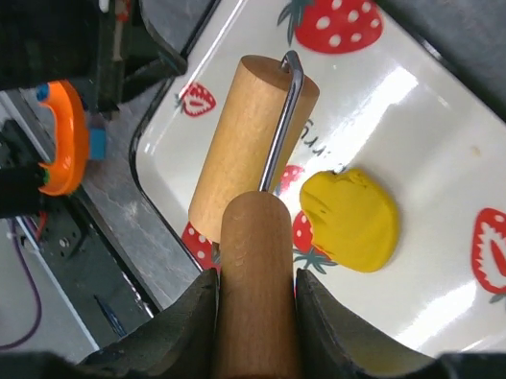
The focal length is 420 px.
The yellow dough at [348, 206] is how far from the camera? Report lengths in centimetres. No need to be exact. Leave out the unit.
31

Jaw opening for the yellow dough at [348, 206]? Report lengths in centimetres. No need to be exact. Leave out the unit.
9

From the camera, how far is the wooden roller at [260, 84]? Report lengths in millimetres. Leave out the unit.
180

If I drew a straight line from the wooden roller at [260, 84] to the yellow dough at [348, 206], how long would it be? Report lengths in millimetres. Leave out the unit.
156

